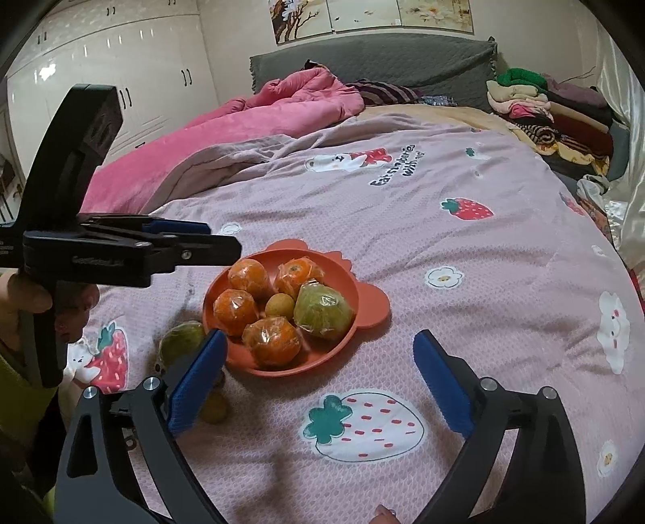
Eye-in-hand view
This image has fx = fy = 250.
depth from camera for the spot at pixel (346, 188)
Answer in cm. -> Approx. 36.0 centimetres
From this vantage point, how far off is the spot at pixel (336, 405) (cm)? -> Approx. 14.6 centimetres
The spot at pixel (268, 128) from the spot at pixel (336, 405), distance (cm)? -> Approx. 65.2 centimetres
